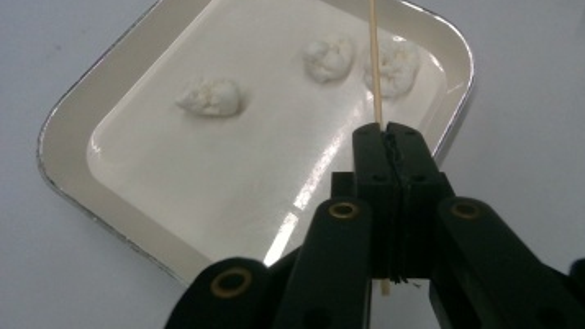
* **the dough lumps at <328, 59> width:** 2.3 centimeters
* **the dough lumps at <328, 59> depth:** 16.3 centimeters
